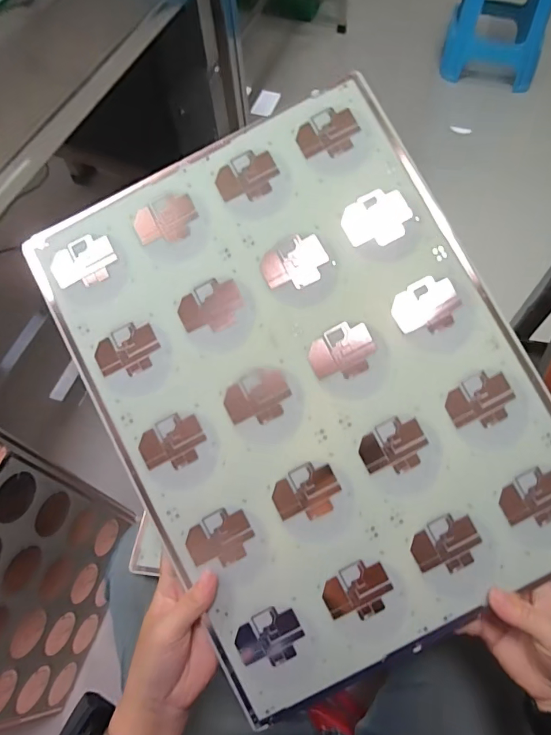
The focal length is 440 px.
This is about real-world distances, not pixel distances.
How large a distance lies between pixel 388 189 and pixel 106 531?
708 mm

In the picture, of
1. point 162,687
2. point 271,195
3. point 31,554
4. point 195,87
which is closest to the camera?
point 162,687

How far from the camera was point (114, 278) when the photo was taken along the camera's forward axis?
405mm

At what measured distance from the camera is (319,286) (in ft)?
1.22

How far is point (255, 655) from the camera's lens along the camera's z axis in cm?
33.4

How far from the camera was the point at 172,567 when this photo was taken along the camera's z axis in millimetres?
356

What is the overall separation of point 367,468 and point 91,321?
0.865 feet

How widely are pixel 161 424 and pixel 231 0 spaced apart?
38.94 inches

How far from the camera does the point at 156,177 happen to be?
0.41 metres

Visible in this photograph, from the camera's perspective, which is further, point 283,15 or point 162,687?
point 283,15

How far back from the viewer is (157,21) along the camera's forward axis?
79.8 cm

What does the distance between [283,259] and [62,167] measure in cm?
126.7

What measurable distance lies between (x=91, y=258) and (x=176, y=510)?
227mm

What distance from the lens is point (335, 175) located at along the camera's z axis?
0.39 m

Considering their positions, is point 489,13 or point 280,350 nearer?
point 280,350

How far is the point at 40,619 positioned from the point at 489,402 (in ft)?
2.31

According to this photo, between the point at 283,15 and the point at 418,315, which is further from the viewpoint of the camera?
the point at 283,15

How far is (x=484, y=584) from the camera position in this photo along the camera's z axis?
1.030 feet

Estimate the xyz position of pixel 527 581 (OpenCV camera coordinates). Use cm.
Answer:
(19.9, 16.9, 30.9)

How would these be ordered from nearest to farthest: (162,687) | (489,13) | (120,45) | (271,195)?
(162,687)
(271,195)
(120,45)
(489,13)

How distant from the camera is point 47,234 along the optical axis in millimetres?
424

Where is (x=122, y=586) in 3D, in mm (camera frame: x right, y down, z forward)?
(-176, 260, 516)

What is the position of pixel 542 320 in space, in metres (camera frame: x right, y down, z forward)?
(0.504, -0.086, 0.779)
